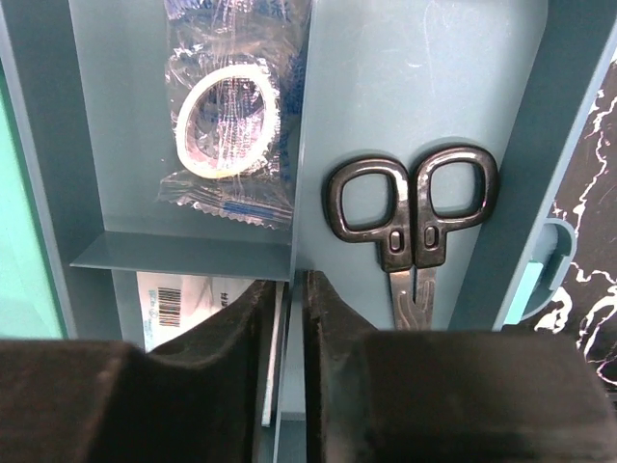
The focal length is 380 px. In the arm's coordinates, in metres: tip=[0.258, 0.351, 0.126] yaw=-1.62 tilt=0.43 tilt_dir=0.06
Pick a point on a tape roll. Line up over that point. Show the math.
Tape roll: pixel (194, 158)
Spot straight below the gripper: (288, 277)
Offset right in the image ≈ -0.030 m
Offset up in the image ≈ 0.049 m
Image right, in the arm's axes = (cos(yaw), sin(yaw)) = (cos(-1.62), sin(-1.62)) = (-0.049, -0.999)
Image up, in the arm's axes = (-sin(yaw), cos(yaw)) = (0.999, -0.049)
Move = offset right · image right + offset up · image up = -0.030 · (-0.049, -0.999) + 0.049 · (0.999, -0.049) = (0.050, 0.028) m
Goal = tip + move = (0.258, 0.351) + (0.050, 0.028) = (0.308, 0.379) m
Distance to move = √(0.050² + 0.028²) = 0.057 m
Lined up before the move (within 0.02 m)? 0.057 ≥ 0.02, so no
